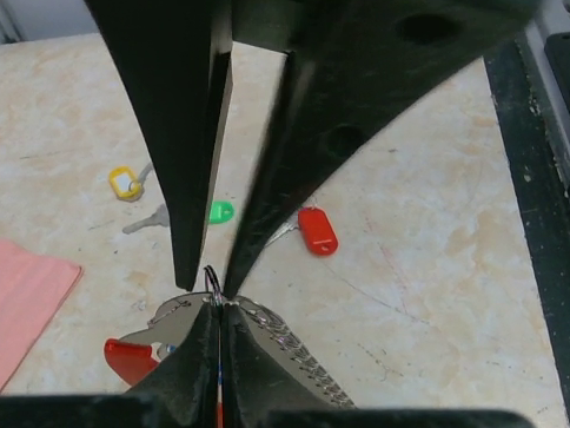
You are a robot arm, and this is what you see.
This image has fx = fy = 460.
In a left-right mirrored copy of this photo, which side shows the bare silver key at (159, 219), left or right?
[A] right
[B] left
[A] right
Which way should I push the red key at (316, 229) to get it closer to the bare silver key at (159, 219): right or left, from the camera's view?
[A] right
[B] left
[B] left
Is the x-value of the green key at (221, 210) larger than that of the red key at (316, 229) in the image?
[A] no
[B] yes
[A] no
